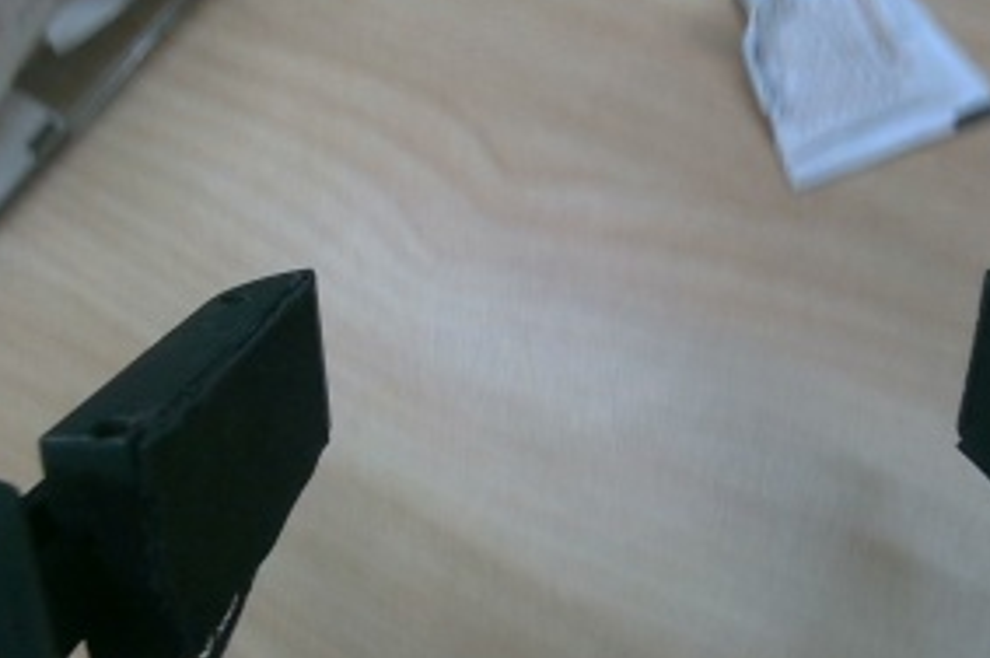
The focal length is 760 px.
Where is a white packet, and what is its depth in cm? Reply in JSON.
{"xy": [851, 43], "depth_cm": 17.4}
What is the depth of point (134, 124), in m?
0.205
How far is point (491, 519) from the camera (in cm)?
14.5
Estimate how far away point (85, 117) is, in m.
0.207
